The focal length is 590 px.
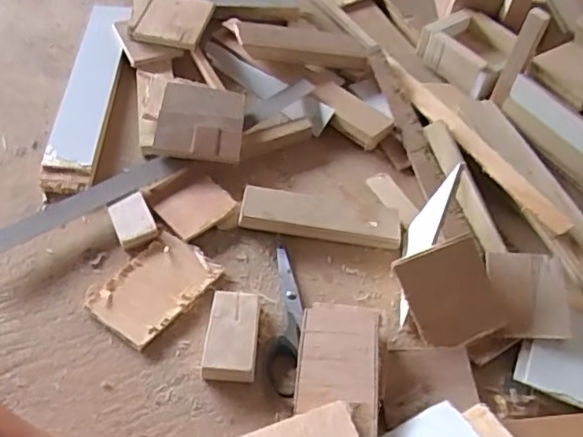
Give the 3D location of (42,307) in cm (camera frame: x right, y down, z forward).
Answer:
(-19.9, 7.1, 47.3)

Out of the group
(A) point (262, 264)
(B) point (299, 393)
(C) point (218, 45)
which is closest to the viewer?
(B) point (299, 393)

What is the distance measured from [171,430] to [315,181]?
0.863 feet

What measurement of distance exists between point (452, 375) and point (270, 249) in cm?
18.2

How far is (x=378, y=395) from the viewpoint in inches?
16.57

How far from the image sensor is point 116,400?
434 millimetres

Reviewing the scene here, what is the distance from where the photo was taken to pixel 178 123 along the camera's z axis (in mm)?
568

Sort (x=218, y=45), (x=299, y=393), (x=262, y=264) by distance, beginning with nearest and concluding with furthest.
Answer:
(x=299, y=393), (x=262, y=264), (x=218, y=45)

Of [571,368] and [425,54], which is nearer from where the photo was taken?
[571,368]

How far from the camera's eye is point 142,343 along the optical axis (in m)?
0.458

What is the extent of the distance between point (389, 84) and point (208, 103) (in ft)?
0.668

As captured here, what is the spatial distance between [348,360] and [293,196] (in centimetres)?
16.0

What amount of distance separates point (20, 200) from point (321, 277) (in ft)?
0.910

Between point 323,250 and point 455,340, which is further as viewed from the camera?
point 323,250

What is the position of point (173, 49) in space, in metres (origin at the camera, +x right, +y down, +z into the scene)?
(-0.127, -0.183, 0.640)

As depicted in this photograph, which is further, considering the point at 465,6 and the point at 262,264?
the point at 465,6

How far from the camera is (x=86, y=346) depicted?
0.456 m

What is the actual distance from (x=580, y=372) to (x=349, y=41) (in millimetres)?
418

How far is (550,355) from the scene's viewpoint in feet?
1.514

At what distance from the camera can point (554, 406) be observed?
44.3cm

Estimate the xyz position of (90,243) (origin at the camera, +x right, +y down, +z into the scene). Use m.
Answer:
(-0.174, 0.021, 0.514)

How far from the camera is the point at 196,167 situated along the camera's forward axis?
1.825 feet

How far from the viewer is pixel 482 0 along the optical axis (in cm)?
69.3
